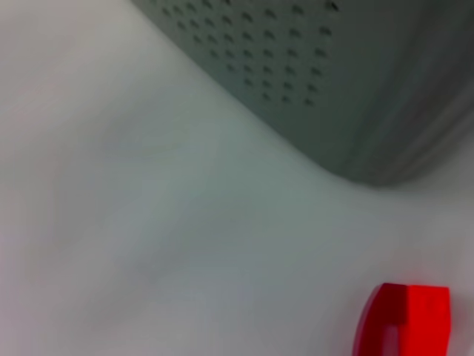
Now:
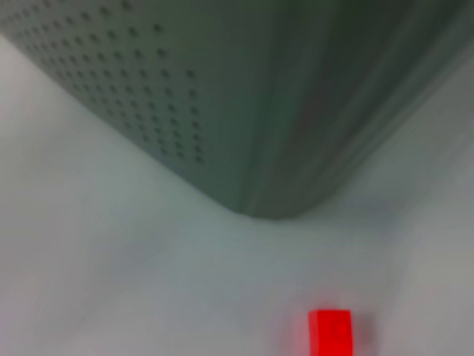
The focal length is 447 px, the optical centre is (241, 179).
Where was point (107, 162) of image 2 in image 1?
[197, 113]
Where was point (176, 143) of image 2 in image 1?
[279, 87]
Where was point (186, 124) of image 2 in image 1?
[300, 57]
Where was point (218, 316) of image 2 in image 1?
[301, 281]
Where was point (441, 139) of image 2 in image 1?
out of view
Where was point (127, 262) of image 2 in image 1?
[210, 215]
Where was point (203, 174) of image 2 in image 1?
[302, 126]
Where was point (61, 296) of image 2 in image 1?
[144, 242]
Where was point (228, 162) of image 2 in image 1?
[341, 103]
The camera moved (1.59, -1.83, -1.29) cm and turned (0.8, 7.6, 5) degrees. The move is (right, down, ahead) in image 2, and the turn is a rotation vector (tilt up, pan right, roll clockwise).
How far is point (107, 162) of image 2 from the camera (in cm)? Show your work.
In image 1: (197, 113)
Lens distortion: small
Corrected for the turn = (197, 113) rotated by (-0.8, -7.6, -5) degrees = (131, 125)
Parallax in y = 125 - 162 = -37 px
Pixels from centre = 125 - 179 = -54 px
Depth = (focal length · move down - pixels from centre · move ahead) / parallax = (447 · (-1.83) - (-54) · (-1.29)) / (-37) = (-818.01 - 69.66) / (-37) = -887.67 / (-37) = 24.0 cm
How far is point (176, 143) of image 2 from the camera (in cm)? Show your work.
In image 1: (279, 87)
Lens distortion: small
Corrected for the turn = (279, 87) rotated by (-0.8, -7.6, -5) degrees = (212, 93)
Parallax in y = 93 - 143 = -50 px
Pixels from centre = 93 - 179 = -86 px
Depth = (focal length · move down - pixels from centre · move ahead) / parallax = (447 · (-1.83) - (-86) · (-1.29)) / (-50) = (-818.01 - 110.94) / (-50) = -928.95 / (-50) = 18.6 cm
